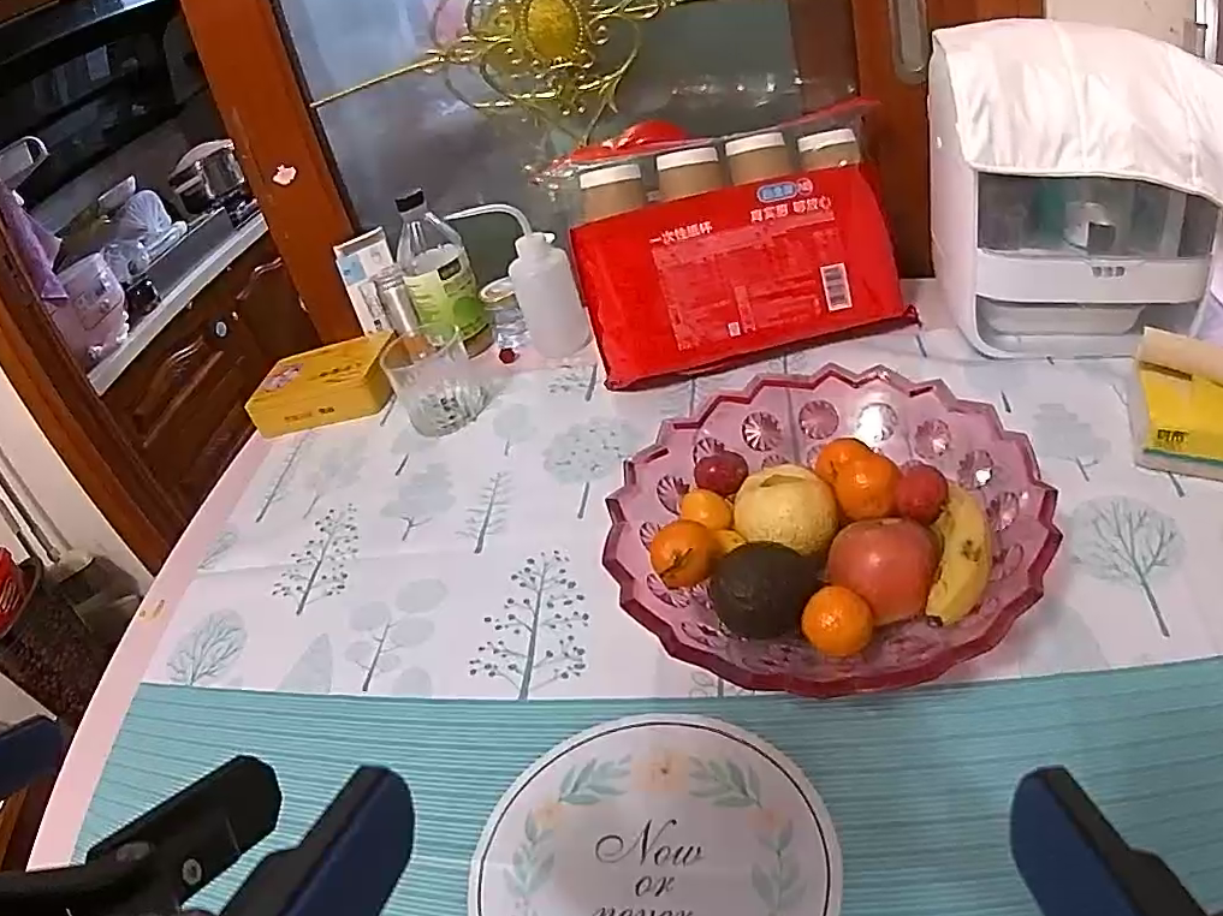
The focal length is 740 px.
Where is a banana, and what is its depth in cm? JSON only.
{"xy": [965, 565], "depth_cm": 40.0}
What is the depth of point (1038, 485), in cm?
41.9
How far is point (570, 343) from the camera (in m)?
0.731
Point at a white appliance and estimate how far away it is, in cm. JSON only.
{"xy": [1092, 159], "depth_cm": 43.7}
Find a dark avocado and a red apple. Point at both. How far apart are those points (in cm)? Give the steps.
Dark avocado: at (765, 582), depth ≈ 40.3 cm
Red apple: at (885, 560), depth ≈ 41.6 cm
Difference in the image plane ≈ 7.2 cm
Depth difference = 41.6 − 40.3 = 1.3 cm
Straight-line distance = √(difference in the image plane² + depth difference²) = √(7.2² + 1.3²) = 7.3 cm
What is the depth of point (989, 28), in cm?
43.7
